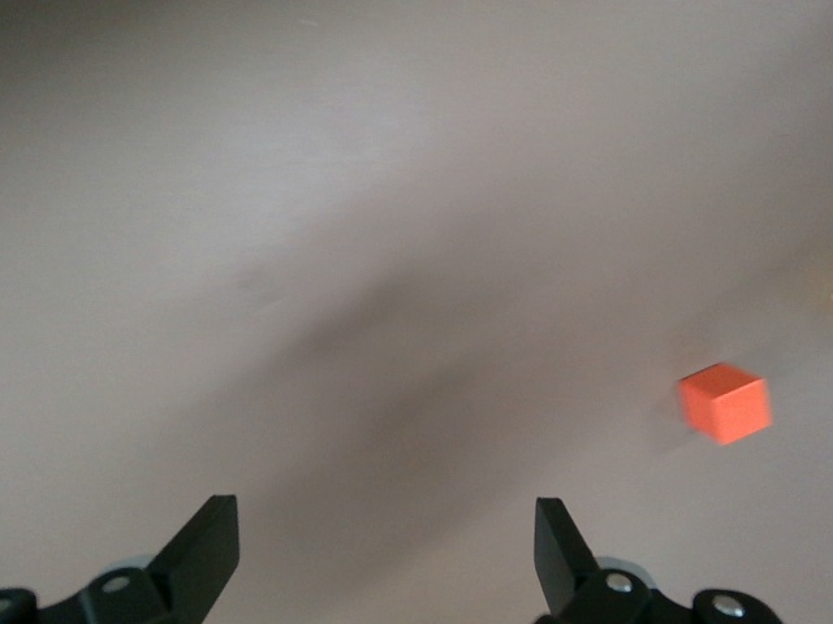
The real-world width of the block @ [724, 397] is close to 7.4 centimetres.
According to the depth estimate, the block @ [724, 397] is 44.1 centimetres from the camera.
